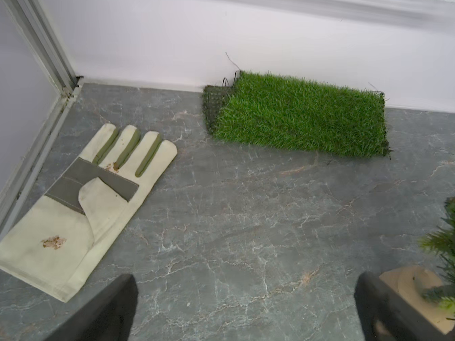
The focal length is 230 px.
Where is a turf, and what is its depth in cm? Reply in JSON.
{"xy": [284, 113], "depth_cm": 45.2}
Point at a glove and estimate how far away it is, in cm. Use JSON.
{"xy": [54, 247], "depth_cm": 30.8}
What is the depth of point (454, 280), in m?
0.172
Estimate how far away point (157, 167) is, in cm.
39.0
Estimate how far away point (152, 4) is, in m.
0.404
